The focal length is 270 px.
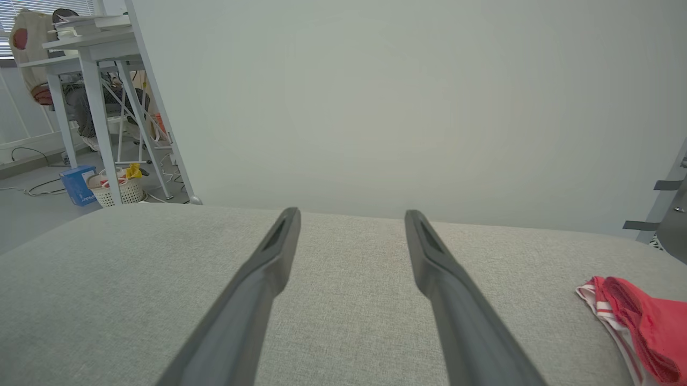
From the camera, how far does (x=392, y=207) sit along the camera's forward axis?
2.190ft

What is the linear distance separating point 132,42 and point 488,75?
96.8 centimetres

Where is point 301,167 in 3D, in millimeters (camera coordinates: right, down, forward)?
(-104, -65, 698)

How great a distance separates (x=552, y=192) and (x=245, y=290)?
0.663 metres

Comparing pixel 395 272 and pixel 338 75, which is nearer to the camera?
pixel 395 272

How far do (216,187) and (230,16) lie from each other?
0.480 m

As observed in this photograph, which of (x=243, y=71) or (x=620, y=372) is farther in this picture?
(x=243, y=71)

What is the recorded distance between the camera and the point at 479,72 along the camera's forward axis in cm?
48.5

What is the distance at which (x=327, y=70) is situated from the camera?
566 millimetres

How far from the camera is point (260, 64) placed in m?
0.606

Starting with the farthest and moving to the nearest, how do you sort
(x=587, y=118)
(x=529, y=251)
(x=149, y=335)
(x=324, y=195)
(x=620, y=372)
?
(x=324, y=195), (x=587, y=118), (x=529, y=251), (x=149, y=335), (x=620, y=372)

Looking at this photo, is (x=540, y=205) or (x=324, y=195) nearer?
(x=540, y=205)

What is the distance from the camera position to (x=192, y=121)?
745 mm

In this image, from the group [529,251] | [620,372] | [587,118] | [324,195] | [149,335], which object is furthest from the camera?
[324,195]

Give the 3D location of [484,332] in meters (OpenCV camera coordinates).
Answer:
(0.033, 0.033, 0.060)

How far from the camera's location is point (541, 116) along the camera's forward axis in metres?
0.486

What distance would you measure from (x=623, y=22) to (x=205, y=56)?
0.829 meters

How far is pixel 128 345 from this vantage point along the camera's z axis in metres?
0.250

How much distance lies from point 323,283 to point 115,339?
0.218m

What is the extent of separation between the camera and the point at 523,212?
0.575m

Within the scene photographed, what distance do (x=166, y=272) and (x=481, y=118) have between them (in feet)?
1.954

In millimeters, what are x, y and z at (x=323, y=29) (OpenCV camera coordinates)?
(-35, -333, 531)

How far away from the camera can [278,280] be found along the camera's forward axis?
83 millimetres
